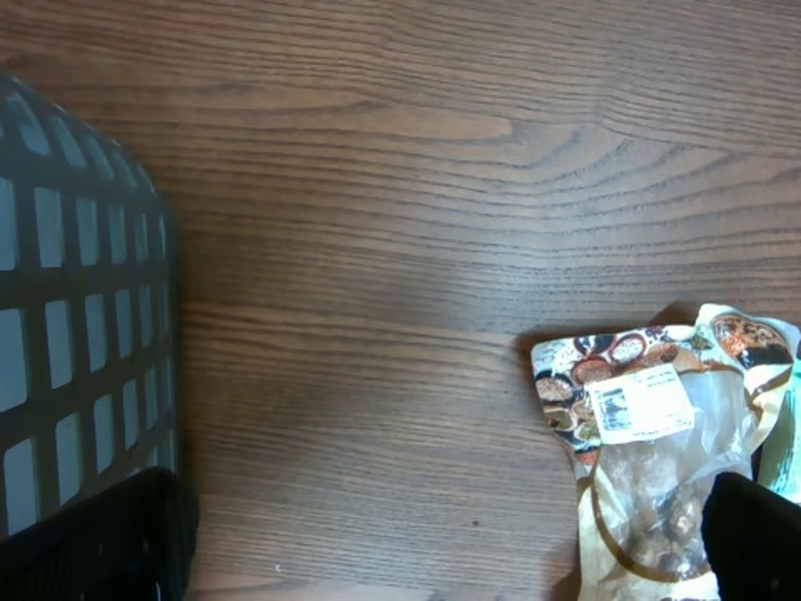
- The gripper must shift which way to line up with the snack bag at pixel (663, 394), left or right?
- Right.
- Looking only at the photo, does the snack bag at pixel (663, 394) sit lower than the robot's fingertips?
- No.
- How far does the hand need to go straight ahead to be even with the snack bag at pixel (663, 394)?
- 0.167 m.
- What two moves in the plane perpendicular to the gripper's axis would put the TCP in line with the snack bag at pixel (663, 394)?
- Right 0.115 m, down 0.099 m.
